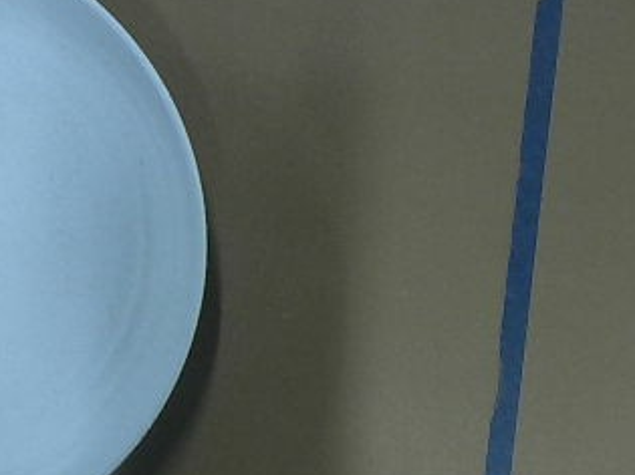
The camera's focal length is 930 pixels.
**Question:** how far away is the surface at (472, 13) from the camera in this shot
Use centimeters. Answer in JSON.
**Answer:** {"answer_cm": 34.8}

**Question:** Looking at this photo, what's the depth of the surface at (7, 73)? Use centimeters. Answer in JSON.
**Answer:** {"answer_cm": 37.1}

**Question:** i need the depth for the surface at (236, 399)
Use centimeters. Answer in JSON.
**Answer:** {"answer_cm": 36.9}

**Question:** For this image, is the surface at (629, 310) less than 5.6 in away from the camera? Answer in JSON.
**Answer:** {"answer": false}

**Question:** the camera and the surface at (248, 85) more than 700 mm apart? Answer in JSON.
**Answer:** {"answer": false}

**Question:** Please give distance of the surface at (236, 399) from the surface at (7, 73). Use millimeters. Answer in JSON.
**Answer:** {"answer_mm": 152}

